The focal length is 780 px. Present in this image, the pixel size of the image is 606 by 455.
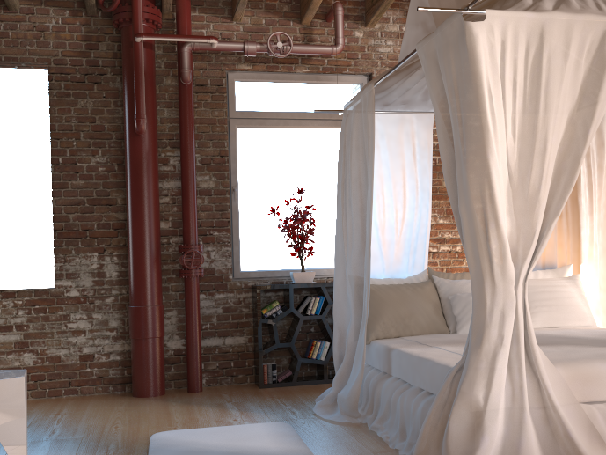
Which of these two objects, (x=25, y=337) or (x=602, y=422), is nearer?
(x=602, y=422)

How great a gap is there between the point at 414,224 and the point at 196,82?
2.33 m

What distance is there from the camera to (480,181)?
3.36 metres

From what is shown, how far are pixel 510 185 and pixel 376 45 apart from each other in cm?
381

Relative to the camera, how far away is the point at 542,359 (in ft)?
11.4

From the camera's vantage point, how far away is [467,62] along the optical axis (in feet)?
11.1

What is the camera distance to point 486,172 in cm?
333

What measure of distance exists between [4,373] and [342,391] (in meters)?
2.00

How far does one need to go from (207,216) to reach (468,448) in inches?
152

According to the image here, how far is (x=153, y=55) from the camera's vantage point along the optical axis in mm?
6377

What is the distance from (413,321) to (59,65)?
356cm

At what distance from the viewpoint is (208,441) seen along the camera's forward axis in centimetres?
445

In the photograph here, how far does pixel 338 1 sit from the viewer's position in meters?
6.60

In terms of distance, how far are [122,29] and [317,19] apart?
65.6 inches

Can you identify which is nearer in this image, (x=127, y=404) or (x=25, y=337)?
(x=127, y=404)

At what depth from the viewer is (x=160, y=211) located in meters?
6.56

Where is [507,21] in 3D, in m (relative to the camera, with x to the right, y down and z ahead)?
(0.90, -0.90, 3.40)

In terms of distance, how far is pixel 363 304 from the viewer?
16.3 feet

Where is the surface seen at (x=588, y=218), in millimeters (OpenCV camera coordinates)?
(2164, -69, 5747)

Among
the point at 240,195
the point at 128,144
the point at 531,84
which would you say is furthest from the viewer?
the point at 240,195

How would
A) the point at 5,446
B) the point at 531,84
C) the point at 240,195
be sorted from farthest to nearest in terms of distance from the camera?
the point at 240,195, the point at 5,446, the point at 531,84

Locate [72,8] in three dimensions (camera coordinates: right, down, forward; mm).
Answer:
(-1859, -1763, 6519)

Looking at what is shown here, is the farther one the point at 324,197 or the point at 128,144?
the point at 324,197
